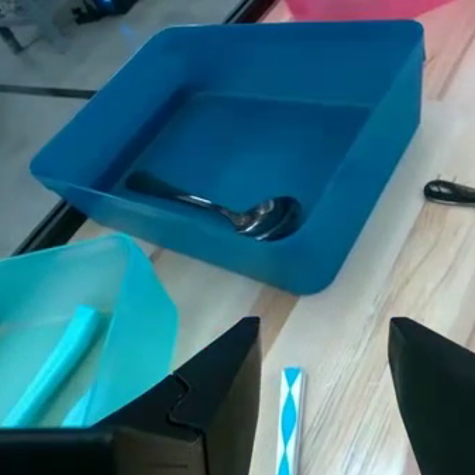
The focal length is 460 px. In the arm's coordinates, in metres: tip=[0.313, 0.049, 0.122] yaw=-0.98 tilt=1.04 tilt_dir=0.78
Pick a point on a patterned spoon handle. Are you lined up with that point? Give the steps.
Patterned spoon handle: at (288, 437)
Spot straight below the gripper: (394, 468)
Offset right in the image ≈ -0.049 m
Offset up in the image ≈ 0.016 m
Image right, in the arm's axes = (cos(yaw), sin(yaw)) = (cos(-0.98), sin(-0.98)) = (0.557, -0.830)
Image up, in the arm's axes = (-sin(yaw), cos(yaw)) = (0.830, 0.557)
Move = offset right × image right + offset up × image up = -0.049 × (0.557, -0.830) + 0.016 × (0.830, 0.557) = (-0.014, 0.050) m
Goal = tip + move = (0.313, 0.049) + (-0.014, 0.050) = (0.299, 0.099) m
Distance to move = √((-0.014)² + 0.050²) = 0.052 m
Lined up (within 0.02 m)? 0.052 ≥ 0.02, so no
